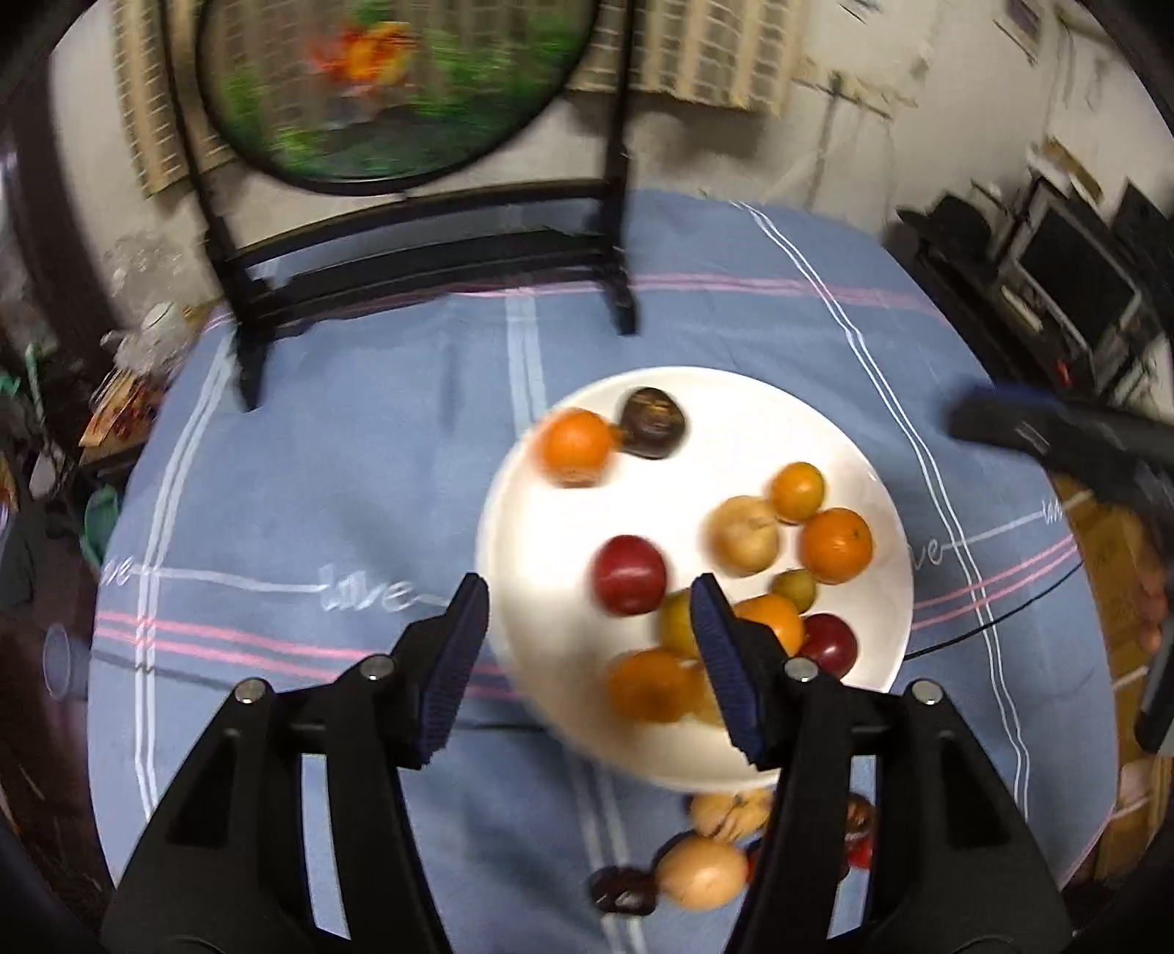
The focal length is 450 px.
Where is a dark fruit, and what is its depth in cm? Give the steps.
Position in the image: (653, 423)
Opposite edges: (642, 457), (663, 391)
Span in the image = √((663 − 642)² + (457 − 391)²) = 69 px
Actual span ≈ 4.4 cm
Distance = focal length × actual span ÷ span in the image = 450 × 4.4 ÷ 69 = 28.7 cm
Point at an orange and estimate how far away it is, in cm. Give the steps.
Position in the image: (577, 448)
Opposite edges: (555, 483), (593, 413)
Span in the image = √((593 − 555)² + (483 − 413)²) = 80 px
Actual span ≈ 4.4 cm
Distance = focal length × actual span ÷ span in the image = 450 × 4.4 ÷ 80 = 24.8 cm
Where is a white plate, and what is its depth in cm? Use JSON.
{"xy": [742, 389], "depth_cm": 29.4}
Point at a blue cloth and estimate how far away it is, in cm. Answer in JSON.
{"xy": [331, 454], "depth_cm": 28.0}
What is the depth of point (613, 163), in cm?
29.8
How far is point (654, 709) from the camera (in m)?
0.182
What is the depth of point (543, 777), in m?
0.184
